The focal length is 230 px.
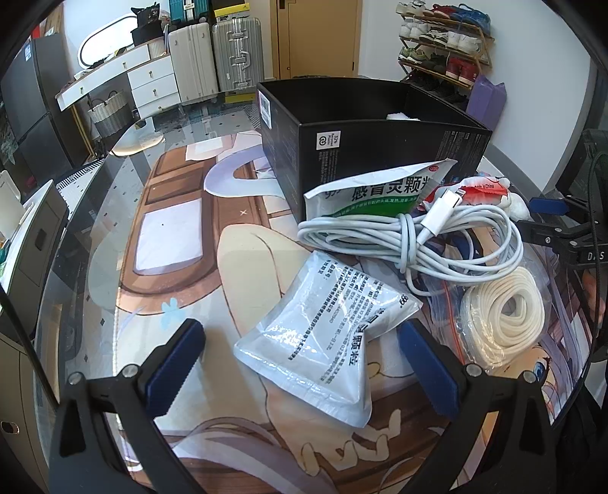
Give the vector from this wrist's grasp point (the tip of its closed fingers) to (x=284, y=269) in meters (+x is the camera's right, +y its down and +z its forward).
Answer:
(-0.011, -0.025, 0.007)

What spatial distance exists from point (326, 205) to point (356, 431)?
10.7cm

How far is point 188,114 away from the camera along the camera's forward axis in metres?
0.328

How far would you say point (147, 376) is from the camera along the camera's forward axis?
59 millimetres

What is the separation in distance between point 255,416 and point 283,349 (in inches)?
1.46

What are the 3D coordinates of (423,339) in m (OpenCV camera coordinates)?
(0.051, 0.037, 0.085)

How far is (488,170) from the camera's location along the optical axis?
226 millimetres

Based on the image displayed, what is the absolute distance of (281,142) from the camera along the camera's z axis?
0.437ft

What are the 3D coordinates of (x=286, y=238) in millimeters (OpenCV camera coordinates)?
(-11, -9, 151)

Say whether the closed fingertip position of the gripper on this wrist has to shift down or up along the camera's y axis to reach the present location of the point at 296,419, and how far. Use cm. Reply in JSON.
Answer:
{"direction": "down", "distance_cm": 4.2}

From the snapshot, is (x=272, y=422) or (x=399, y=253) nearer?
(x=272, y=422)

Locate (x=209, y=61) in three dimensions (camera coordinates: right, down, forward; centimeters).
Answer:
(-65.0, -133.7, 112.7)

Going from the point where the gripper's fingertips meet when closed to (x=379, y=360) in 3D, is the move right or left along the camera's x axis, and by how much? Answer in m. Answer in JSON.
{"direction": "right", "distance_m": 0.039}

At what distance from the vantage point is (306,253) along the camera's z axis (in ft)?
0.473

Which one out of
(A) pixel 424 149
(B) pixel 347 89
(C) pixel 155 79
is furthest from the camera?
(C) pixel 155 79

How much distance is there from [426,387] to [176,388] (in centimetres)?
10.1

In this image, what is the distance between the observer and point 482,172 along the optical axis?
0.219 meters

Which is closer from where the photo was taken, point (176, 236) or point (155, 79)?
point (176, 236)

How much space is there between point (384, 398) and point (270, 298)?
0.081 metres

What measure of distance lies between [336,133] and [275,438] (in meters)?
0.148

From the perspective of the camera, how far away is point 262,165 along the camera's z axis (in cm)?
20.2

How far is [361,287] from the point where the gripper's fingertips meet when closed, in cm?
3.8

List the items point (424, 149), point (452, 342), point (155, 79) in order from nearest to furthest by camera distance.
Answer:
1. point (452, 342)
2. point (424, 149)
3. point (155, 79)

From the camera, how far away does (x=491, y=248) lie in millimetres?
147

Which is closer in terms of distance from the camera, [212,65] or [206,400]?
[206,400]

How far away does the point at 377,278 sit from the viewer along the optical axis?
134 mm

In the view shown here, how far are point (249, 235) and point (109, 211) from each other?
17.1 centimetres
